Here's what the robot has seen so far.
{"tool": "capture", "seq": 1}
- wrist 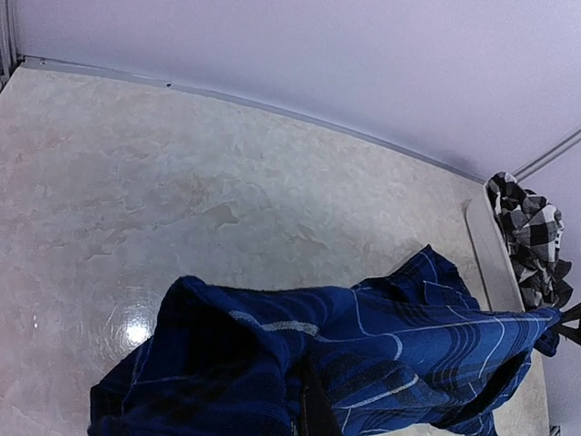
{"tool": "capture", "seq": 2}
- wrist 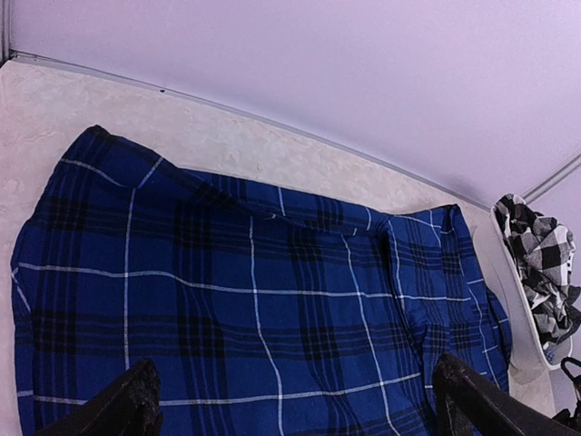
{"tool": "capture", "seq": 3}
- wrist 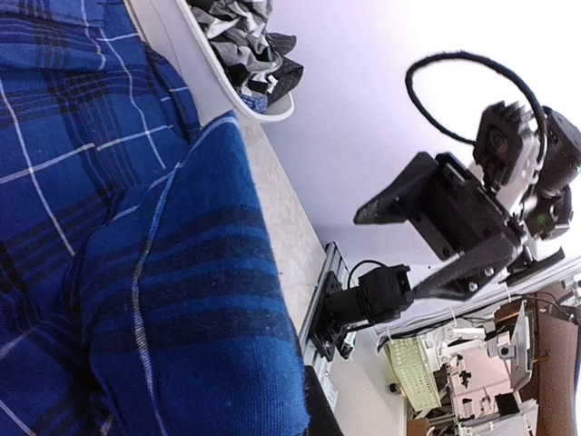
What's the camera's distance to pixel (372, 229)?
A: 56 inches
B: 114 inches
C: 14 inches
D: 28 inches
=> D
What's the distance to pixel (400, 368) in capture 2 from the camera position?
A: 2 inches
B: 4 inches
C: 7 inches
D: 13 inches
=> D
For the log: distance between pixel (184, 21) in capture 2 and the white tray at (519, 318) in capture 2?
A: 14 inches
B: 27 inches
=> B
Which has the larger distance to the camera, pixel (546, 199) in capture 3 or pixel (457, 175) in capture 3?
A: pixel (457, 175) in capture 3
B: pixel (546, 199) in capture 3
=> B
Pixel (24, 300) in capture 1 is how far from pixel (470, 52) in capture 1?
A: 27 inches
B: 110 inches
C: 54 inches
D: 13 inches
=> A
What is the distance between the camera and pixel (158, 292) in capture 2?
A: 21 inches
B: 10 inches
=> B
